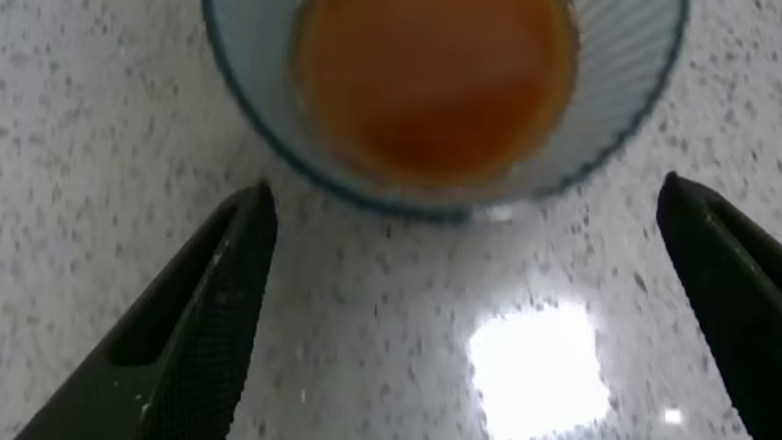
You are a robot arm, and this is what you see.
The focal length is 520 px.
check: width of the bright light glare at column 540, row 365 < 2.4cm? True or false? false
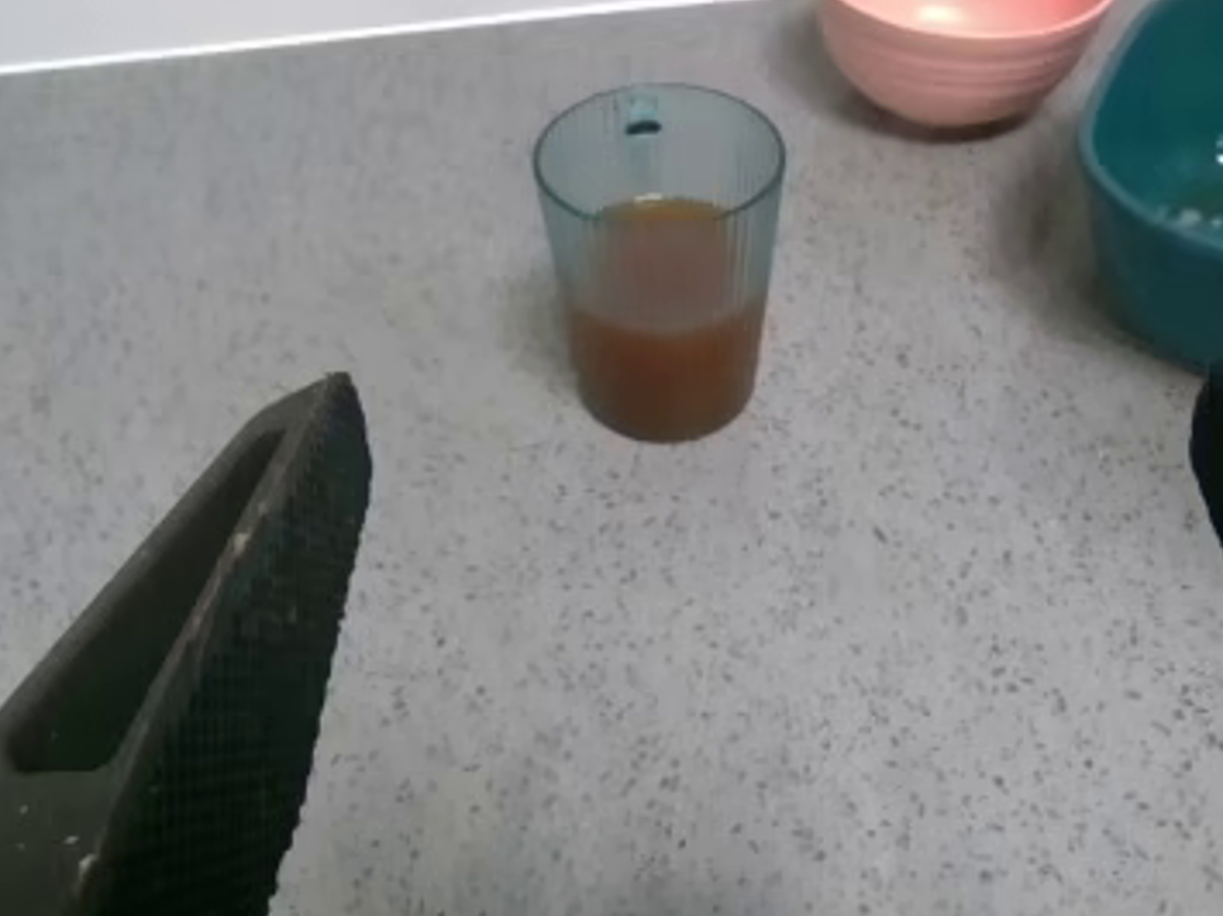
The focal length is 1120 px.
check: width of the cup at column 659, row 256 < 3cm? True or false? false
